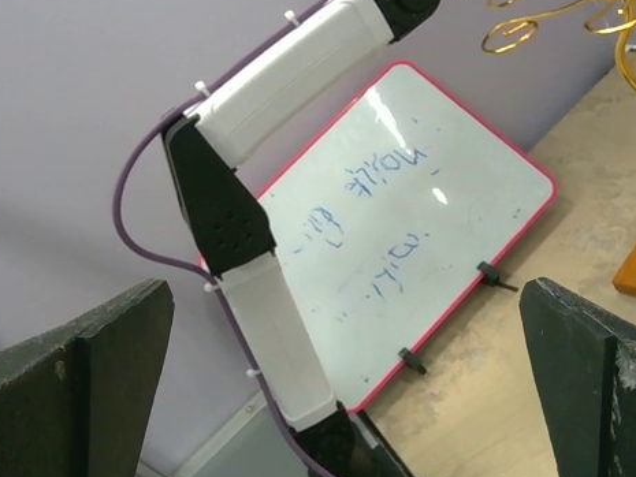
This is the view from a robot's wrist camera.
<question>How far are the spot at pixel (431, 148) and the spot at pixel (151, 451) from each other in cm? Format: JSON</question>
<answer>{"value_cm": 61.6}</answer>
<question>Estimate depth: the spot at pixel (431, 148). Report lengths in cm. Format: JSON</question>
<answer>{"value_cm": 80.8}</answer>
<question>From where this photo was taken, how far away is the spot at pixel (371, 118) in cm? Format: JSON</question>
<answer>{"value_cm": 82.7}</answer>
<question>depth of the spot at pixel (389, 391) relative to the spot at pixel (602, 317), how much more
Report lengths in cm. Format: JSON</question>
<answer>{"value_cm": 66.7}</answer>
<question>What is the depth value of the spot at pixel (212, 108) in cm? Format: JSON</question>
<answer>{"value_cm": 46.7}</answer>
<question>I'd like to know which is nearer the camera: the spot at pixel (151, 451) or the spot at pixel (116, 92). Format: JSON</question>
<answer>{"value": "spot at pixel (116, 92)"}</answer>
